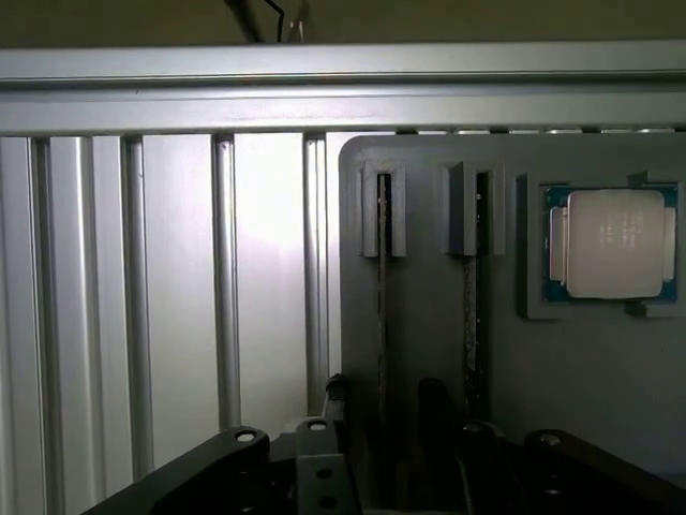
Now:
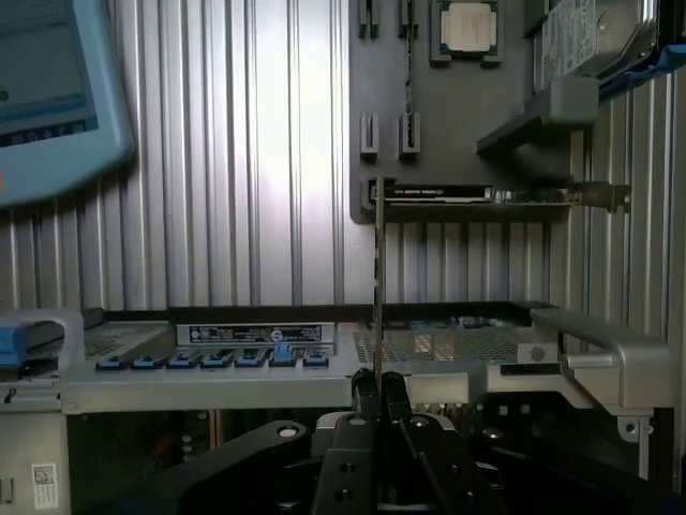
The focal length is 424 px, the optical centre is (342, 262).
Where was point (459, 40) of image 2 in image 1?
[592, 275]
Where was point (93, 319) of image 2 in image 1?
out of view
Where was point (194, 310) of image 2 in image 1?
out of view
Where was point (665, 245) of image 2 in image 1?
out of view
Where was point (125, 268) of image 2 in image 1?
out of view
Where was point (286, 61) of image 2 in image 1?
[211, 295]
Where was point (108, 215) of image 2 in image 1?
out of view
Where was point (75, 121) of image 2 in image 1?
out of view
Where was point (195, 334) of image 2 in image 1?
out of view
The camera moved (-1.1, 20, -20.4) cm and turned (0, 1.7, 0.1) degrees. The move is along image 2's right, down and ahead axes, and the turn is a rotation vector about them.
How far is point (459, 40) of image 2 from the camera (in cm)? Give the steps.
Same point in image 1: (592, 275)
Lens distortion: small
With the camera's turn undone = (592, 275) rotated by (0, -1.7, -0.1) degrees = (575, 274)
Disparity in y = 274 - 40 = 234 px
Pixels from centre = 274 - 262 = 12 px
Depth = (focal length * move down - pixels from centre * move ahead) / disparity = (424 * 20 - 12 * (-20.4)) / 234 = (8480 - (-244.8)) / 234 = 8724.8 / 234 = 37.3 cm
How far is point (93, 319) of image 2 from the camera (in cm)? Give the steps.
Same point in image 1: out of view, so can't triangulate
Depth by eye ~ 36.8 cm
